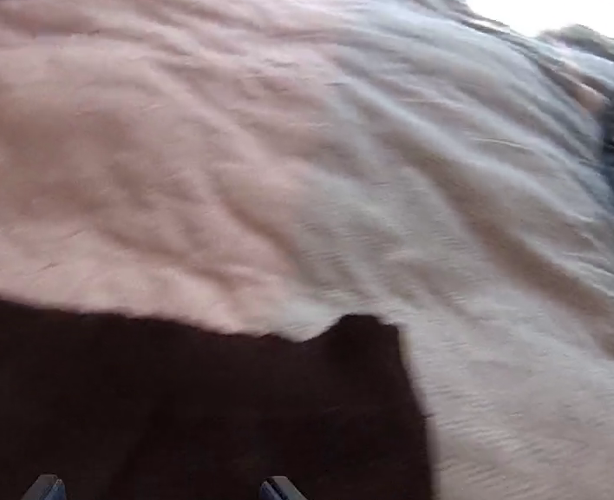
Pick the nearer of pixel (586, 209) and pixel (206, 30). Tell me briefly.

Pixel (586, 209) is the nearer one.

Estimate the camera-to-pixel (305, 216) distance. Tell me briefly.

Maybe 373 mm.

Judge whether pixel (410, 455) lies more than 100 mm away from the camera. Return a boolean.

true

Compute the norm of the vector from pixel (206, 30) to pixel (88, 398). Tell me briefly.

I'd say 465 mm.

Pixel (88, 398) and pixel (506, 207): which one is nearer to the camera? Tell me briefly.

It's pixel (88, 398).

